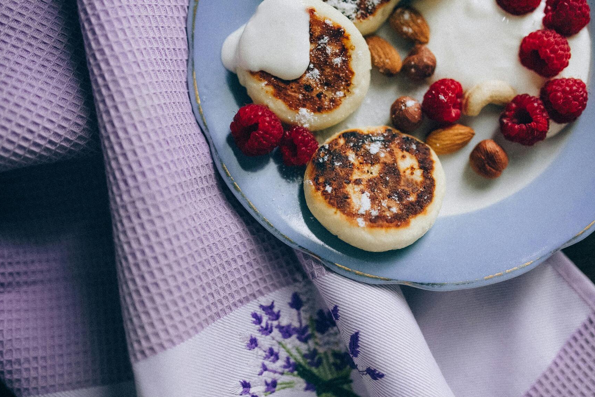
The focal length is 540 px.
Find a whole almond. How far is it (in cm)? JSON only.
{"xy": [449, 139], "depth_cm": 25.7}
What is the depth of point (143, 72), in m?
0.220
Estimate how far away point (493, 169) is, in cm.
25.6
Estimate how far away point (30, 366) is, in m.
0.238
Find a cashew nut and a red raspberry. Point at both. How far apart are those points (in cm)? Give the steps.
Cashew nut: pixel (487, 96), depth ≈ 25.5 cm
Red raspberry: pixel (256, 129), depth ≈ 23.4 cm
Gap across the image ≈ 10.8 cm
Depth gap = 25.5 − 23.4 = 2.1 cm
Straight-line distance = √(gap across the image² + depth gap²) = √(10.8² + 2.1²) = 11.0 cm
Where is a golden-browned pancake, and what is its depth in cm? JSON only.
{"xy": [374, 187], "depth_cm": 24.3}
